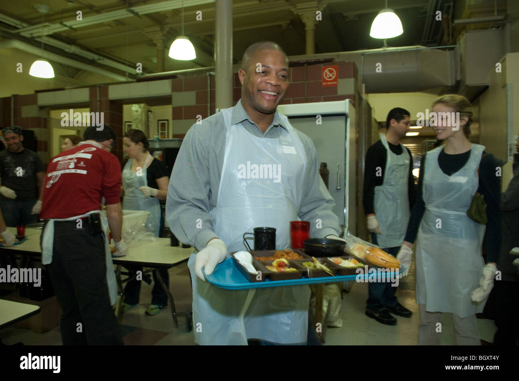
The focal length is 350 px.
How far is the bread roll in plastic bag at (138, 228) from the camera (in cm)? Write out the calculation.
Opposite edges: (137, 210), (137, 241)
Real size ≈ 28.3 cm
Apparent size = 241 - 210 = 31 px
Depth = focal length · real size / apparent size = 350 · 28.3 / 31 = 319.5 cm
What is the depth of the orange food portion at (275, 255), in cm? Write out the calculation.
Opposite edges: (253, 256), (298, 253)
Real size ≈ 17.7 cm
Apparent size = √((298 - 253)² + (256 - 253)²) = 45 px
Depth = focal length · real size / apparent size = 350 · 17.7 / 45 = 137.7 cm
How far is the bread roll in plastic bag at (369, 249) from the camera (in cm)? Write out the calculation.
Opposite edges: (344, 239), (400, 267)
Real size ≈ 24.4 cm
Apparent size = √((400 - 344)² + (267 - 239)²) = 63 px
Depth = focal length · real size / apparent size = 350 · 24.4 / 63 = 135.6 cm
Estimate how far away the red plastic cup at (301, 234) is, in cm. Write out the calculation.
Opposite edges: (299, 220), (299, 249)
Real size ≈ 12.2 cm
Apparent size = 249 - 220 = 29 px
Depth = focal length · real size / apparent size = 350 · 12.2 / 29 = 147.2 cm
